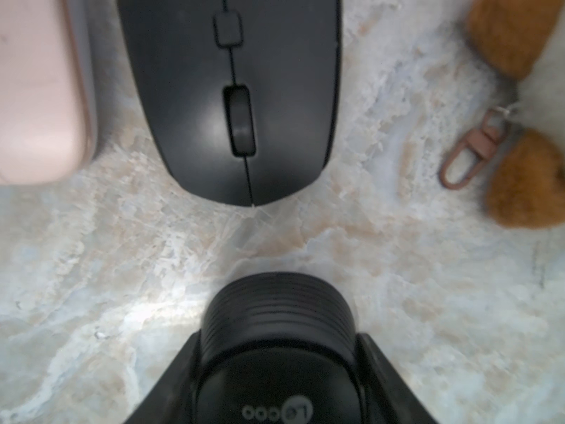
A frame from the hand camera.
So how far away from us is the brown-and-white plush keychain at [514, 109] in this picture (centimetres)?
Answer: 8.1
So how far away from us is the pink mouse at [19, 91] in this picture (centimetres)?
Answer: 6.8
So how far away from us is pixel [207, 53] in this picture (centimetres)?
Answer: 6.1
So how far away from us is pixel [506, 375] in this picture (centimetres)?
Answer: 10.4
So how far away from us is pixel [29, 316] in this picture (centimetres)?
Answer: 9.9
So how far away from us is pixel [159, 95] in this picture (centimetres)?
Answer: 6.5
